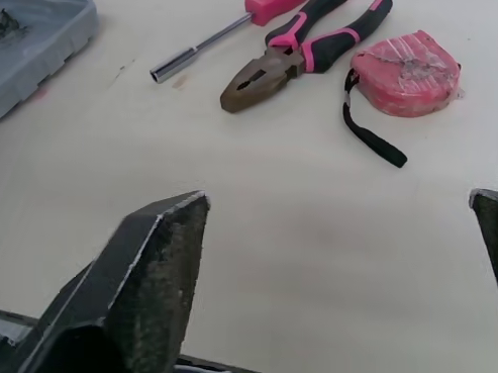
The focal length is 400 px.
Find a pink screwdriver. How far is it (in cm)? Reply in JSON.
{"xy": [252, 12], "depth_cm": 28.9}
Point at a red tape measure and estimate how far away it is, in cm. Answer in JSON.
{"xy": [408, 74], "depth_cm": 22.9}
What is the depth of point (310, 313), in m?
0.155
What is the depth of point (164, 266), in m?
0.072
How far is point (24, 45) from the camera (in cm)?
26.4
